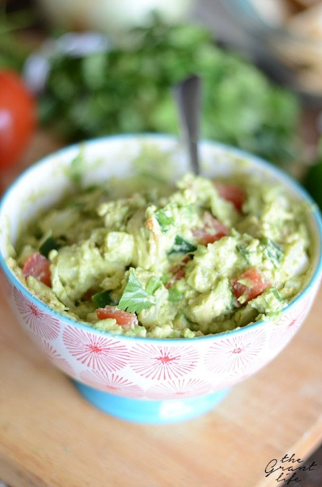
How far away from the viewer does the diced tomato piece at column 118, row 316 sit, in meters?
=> 0.349 meters, roughly.
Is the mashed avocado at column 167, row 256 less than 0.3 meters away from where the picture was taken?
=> no
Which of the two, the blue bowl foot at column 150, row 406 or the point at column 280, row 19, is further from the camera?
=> The point at column 280, row 19, I'd say.
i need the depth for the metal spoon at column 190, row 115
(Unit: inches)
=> That's 18.0 inches.
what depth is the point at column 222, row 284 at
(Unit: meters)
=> It's about 0.359 meters away.
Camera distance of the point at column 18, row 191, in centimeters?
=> 41.2 centimeters, roughly.
